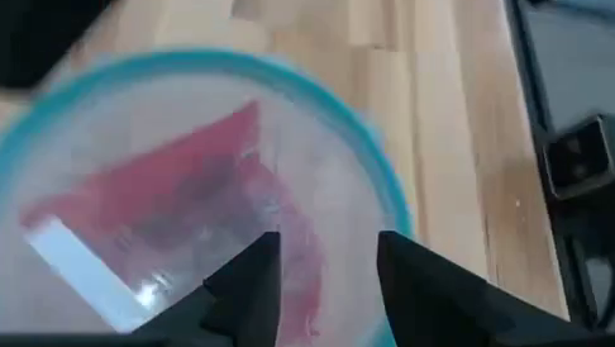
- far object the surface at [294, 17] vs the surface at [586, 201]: The surface at [294, 17]
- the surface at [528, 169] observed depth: 30 cm
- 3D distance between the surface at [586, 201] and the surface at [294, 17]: 23 cm
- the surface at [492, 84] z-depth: 33 cm
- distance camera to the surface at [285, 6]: 31 cm
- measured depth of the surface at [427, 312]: 8 cm
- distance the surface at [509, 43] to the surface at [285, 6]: 19 cm
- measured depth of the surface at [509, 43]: 35 cm
